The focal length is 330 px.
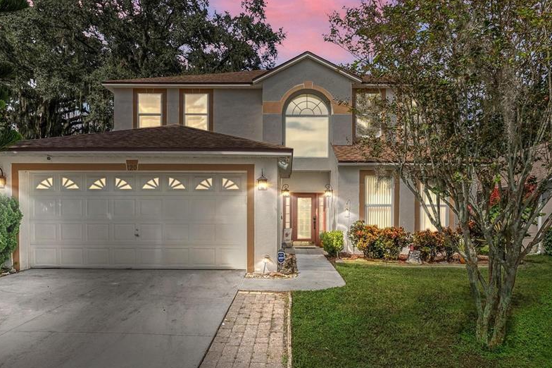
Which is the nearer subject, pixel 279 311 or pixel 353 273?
pixel 279 311

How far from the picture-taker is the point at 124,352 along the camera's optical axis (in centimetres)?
391

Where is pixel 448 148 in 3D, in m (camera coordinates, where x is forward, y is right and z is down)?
(4.32, 2.25, -0.46)

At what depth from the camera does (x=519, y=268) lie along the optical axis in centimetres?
884

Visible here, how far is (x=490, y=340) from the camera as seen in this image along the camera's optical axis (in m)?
4.12

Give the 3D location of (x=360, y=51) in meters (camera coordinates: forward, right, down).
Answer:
(4.90, 1.24, -1.93)

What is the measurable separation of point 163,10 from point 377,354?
78.6 feet

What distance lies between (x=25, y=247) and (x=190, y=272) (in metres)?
4.14

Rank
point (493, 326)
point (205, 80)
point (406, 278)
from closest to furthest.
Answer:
point (493, 326) → point (406, 278) → point (205, 80)

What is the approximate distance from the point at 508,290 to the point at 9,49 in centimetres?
2302

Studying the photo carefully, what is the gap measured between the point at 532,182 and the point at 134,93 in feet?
44.7

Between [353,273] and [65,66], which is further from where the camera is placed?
[65,66]

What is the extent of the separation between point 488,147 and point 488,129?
0.85ft

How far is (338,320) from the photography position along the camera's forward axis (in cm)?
497

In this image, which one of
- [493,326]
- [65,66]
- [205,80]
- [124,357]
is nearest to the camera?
[124,357]

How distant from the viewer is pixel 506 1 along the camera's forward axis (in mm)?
3945

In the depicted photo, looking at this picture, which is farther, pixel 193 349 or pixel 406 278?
pixel 406 278

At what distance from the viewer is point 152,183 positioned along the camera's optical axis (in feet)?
27.0

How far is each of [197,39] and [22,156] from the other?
16145 mm

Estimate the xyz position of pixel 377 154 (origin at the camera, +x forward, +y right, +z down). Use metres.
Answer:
(5.09, 1.55, -0.44)

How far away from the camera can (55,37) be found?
2017 centimetres

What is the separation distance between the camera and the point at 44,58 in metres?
17.8

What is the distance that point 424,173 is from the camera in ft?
14.9
